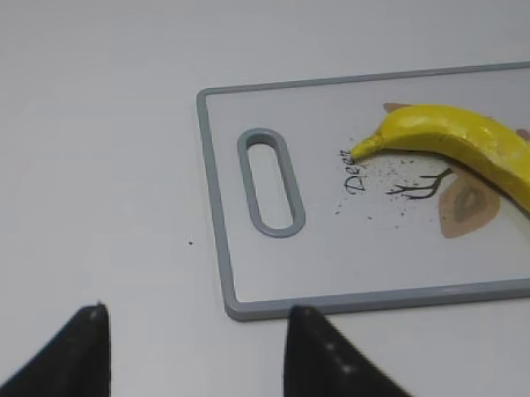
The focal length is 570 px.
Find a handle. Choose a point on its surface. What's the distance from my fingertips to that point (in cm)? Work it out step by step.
Where the fingertips would meet: at (197, 352), depth: about 12.0 cm
Handle: at (267, 137), depth: about 46.7 cm
Ahead = object depth - fingertip depth = 46.7 - 12.0 = 34.7 cm
Right of the fingertips: about 6.4 cm
Down from the fingertips: about -8.3 cm
Straight-line distance = sqrt(ahead^2 + right^2 + down^2) = sqrt(34.7^2 + 6.4^2 + (-8.3)^2) = 36.2 cm
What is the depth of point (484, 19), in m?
0.564
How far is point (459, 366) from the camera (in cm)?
34.8
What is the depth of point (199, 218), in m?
0.424
